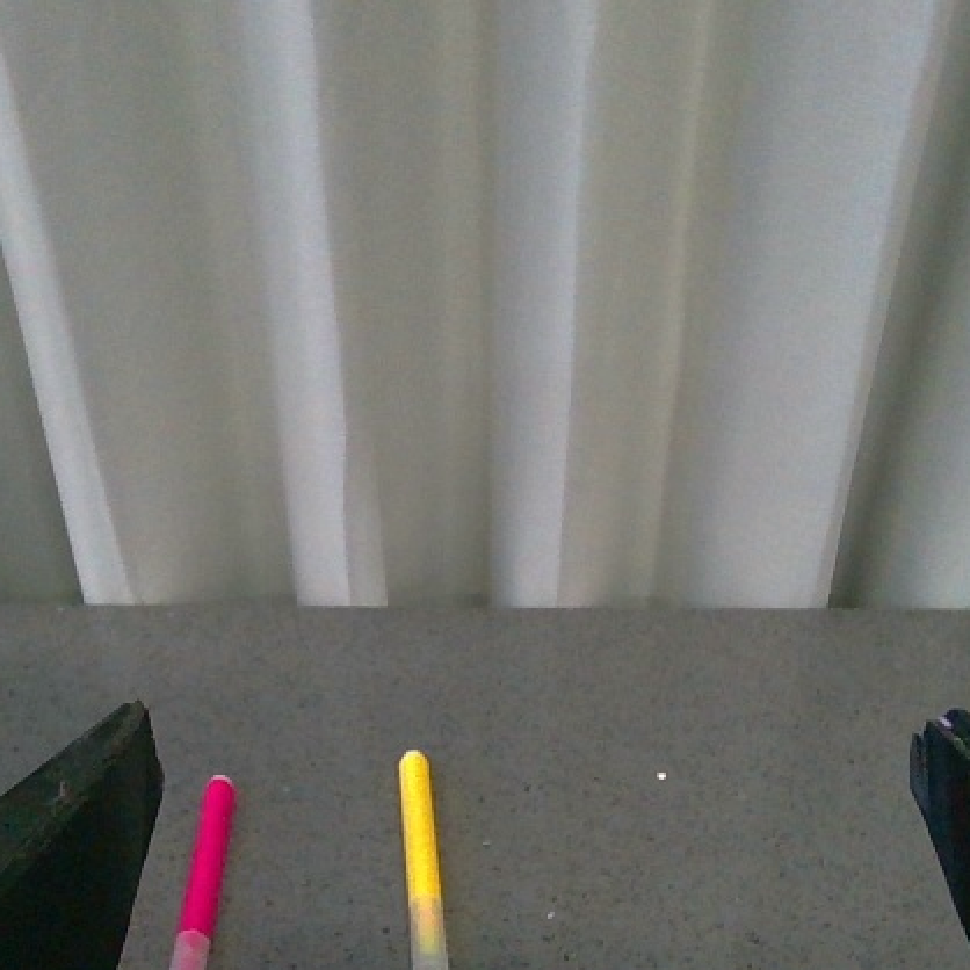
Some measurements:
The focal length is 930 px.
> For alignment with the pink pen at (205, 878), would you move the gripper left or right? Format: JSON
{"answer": "left"}
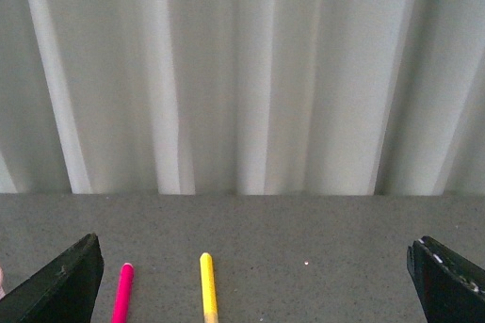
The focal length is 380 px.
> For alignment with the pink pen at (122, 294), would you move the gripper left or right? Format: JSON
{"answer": "left"}
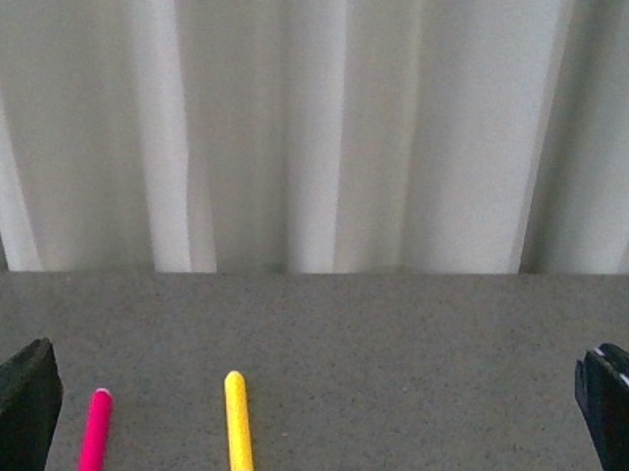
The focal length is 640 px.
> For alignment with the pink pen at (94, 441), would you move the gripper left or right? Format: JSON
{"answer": "left"}
